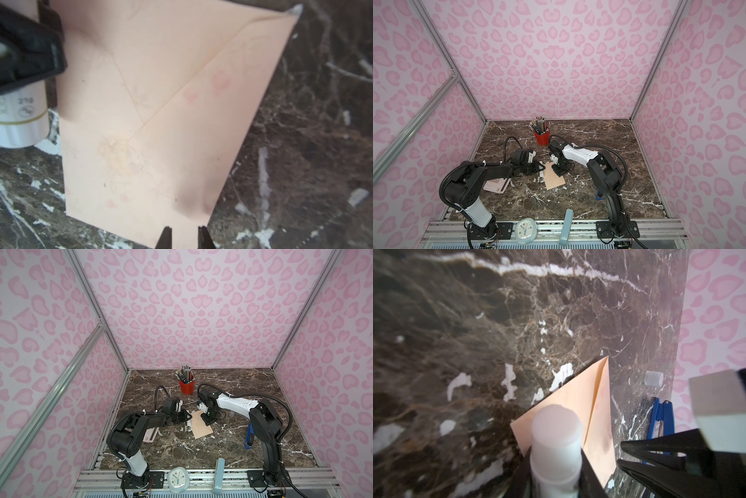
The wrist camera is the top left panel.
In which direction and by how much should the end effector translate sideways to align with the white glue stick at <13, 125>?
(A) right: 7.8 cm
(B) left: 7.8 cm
(B) left: 7.8 cm
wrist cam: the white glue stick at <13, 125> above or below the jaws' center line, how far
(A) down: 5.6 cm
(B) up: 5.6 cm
(B) up: 5.6 cm
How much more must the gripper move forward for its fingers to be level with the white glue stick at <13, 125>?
0.6 cm
